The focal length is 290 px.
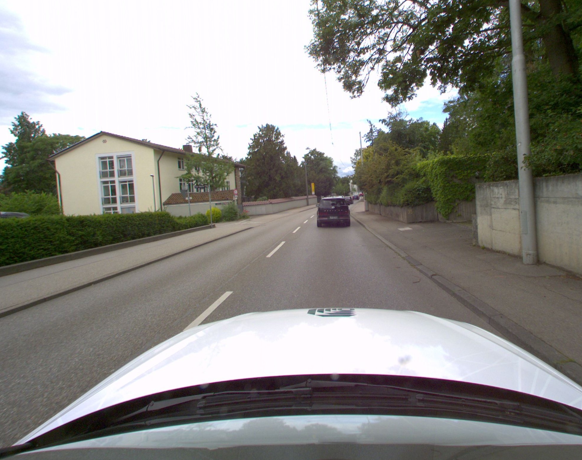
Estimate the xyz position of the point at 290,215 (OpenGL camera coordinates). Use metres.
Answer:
(0.10, 1.69, -32.66)

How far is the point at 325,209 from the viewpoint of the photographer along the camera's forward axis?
49.8 ft

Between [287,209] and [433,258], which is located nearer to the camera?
[433,258]

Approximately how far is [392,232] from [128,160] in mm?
35273

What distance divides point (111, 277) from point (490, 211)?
913cm

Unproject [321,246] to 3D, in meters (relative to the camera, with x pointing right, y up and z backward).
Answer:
(1.03, -0.52, -9.41)

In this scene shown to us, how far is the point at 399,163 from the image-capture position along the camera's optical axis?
1689 cm

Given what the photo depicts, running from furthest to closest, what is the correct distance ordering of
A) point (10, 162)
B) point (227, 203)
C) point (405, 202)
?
1. point (10, 162)
2. point (227, 203)
3. point (405, 202)

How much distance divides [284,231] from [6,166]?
231 ft

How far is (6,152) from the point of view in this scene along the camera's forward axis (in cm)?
5991

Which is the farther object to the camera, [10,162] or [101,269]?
[10,162]

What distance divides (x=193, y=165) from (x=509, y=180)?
118 feet

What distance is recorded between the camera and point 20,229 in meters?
9.26

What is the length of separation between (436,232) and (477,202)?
319cm

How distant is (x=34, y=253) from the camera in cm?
966

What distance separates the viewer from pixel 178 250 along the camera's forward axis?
10.9m

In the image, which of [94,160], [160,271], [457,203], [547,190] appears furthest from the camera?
[94,160]

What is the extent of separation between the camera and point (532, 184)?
4.74 metres

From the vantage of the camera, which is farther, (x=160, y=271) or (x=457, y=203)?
(x=457, y=203)

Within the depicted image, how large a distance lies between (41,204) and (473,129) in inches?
1423

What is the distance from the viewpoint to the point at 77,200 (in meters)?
36.4

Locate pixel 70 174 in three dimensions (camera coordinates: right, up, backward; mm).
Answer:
(-24915, 6447, -36099)

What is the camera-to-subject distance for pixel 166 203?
97.6 ft
